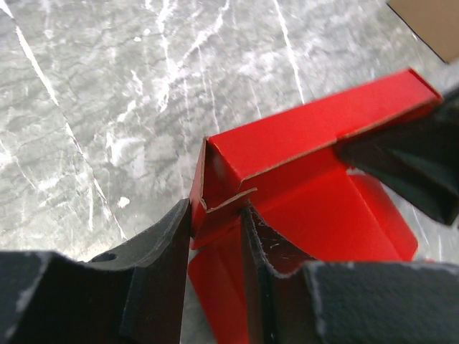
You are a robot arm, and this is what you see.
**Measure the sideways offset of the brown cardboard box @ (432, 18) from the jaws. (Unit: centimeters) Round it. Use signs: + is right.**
20

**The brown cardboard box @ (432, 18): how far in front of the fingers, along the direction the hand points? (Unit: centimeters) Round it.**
21

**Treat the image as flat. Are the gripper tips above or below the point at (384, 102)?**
below

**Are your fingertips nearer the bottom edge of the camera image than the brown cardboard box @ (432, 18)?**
yes

